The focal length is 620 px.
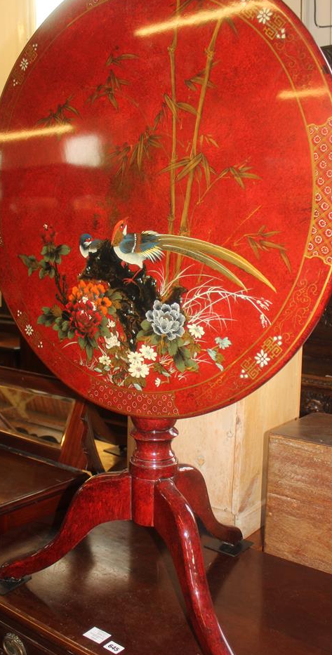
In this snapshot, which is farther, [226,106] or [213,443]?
[213,443]

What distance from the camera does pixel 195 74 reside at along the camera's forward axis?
905 mm

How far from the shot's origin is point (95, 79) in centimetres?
101

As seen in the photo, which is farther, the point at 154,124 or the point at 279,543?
the point at 279,543

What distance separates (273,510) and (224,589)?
0.69ft

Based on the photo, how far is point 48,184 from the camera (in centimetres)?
107

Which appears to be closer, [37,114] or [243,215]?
[243,215]

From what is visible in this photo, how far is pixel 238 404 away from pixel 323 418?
0.25 meters

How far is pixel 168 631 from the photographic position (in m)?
1.04

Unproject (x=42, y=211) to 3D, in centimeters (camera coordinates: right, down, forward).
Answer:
(-22, -20, 108)

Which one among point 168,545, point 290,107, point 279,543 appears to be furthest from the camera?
point 279,543

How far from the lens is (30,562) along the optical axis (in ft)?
3.83

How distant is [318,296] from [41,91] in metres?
0.61

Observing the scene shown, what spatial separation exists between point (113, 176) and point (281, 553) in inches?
33.9

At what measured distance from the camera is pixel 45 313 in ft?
3.57

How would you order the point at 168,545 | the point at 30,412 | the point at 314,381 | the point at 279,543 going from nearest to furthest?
the point at 168,545
the point at 279,543
the point at 30,412
the point at 314,381

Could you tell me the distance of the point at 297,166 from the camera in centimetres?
82

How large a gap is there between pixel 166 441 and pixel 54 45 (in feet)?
2.30

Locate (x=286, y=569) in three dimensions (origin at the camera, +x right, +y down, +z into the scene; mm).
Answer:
(242, 484, 1250)

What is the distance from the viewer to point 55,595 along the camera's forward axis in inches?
45.4

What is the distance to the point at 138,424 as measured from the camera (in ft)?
3.39

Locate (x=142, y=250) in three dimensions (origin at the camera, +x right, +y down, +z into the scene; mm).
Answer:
(-36, -120, 971)

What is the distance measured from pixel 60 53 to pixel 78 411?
84 cm
